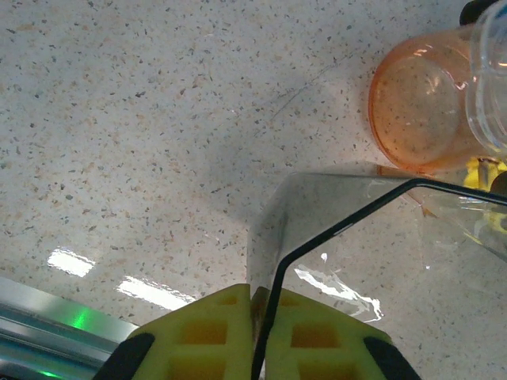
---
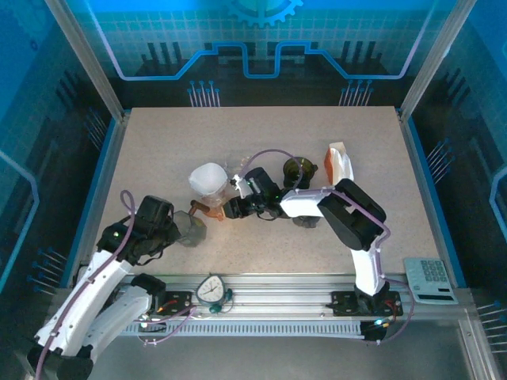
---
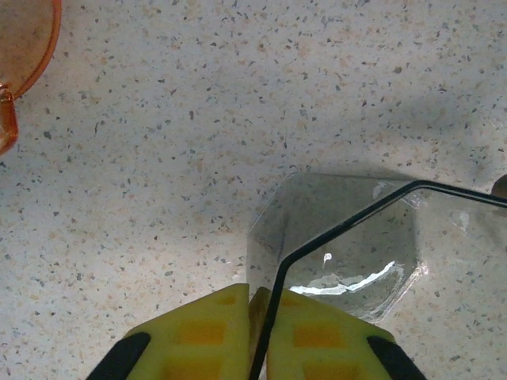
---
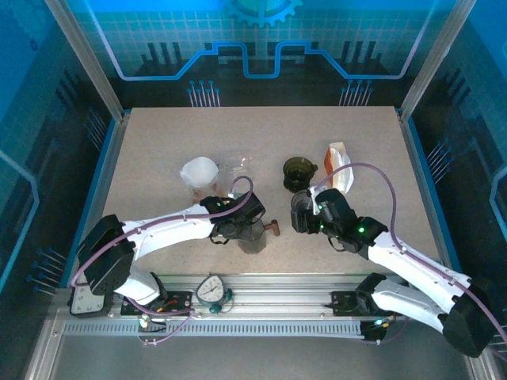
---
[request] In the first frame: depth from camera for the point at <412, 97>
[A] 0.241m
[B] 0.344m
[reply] [A]
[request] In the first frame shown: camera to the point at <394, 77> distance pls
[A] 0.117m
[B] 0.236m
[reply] [B]
